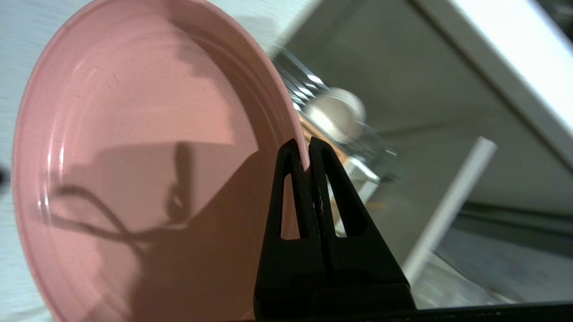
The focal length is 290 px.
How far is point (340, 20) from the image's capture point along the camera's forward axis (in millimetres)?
577

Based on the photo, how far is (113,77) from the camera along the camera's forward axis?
16.7 cm

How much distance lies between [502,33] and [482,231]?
665 mm

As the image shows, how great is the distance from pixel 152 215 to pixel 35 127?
0.08 meters

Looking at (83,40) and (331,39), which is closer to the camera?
(83,40)

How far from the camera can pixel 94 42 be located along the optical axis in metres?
0.16

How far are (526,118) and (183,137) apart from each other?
554 mm

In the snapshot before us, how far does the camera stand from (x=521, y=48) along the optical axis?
1.297ft

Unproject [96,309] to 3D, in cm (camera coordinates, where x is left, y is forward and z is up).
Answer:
(10.4, 15.9, -7.8)

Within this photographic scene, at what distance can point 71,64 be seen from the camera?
0.16 meters

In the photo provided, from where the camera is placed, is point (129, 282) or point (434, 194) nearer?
point (129, 282)

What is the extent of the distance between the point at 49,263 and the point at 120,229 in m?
0.04

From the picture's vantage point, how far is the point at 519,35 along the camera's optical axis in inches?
15.44

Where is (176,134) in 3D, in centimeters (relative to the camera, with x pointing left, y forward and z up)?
(6.3, 16.6, 1.8)

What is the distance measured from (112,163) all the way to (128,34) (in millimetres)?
74

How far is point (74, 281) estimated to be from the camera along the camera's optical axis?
162 millimetres

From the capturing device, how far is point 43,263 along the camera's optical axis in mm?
157

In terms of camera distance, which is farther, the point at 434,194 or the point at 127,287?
the point at 434,194

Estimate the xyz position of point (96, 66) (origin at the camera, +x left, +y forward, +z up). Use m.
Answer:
(0.107, 0.164, 0.057)

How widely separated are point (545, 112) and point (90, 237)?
585 millimetres

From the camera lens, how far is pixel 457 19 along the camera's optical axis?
40.7 centimetres
